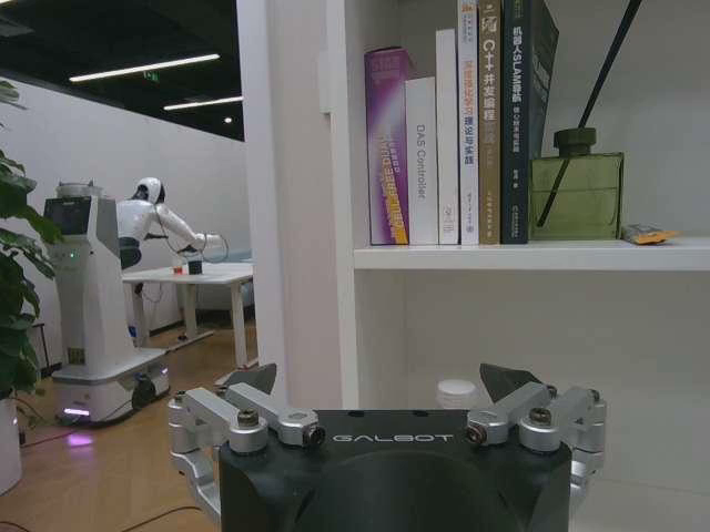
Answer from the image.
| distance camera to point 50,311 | 3.3 m |
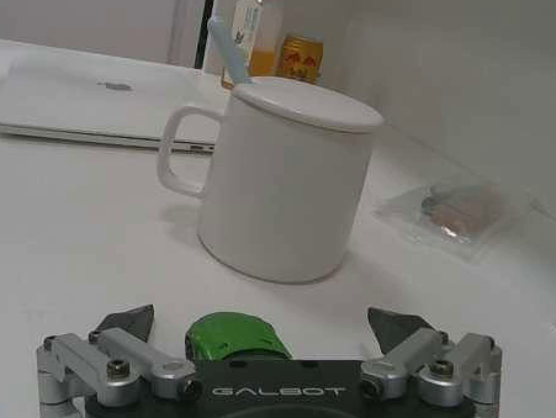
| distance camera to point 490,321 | 0.3 m |
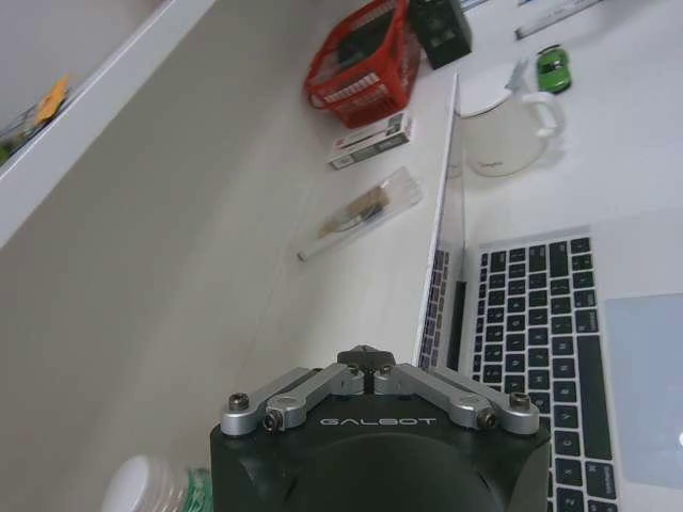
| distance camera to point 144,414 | 0.4 m |
